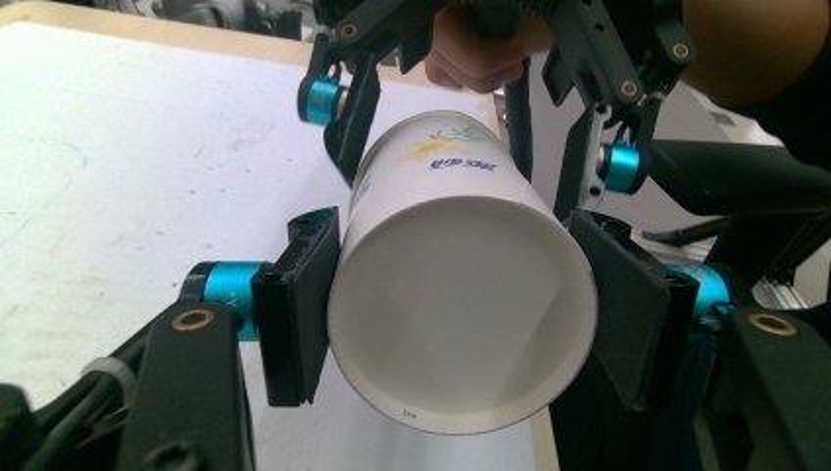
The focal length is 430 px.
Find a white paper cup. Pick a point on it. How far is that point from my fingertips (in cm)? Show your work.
Where the fingertips would meet: pixel (455, 258), depth ≈ 11.2 cm
White paper cup: pixel (463, 299), depth ≈ 8.3 cm
Ahead = object depth − fingertip depth = 8.3 − 11.2 = -2.9 cm
Right of the fingertips ≈ -0.1 cm
Down from the fingertips ≈ 0.6 cm
Total distance = √(ahead² + right² + down²) = √((-2.9)² + (-0.1)² + 0.6²) = 3.0 cm
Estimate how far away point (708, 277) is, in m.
0.079
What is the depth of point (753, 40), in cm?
23.2
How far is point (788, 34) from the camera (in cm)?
23.1
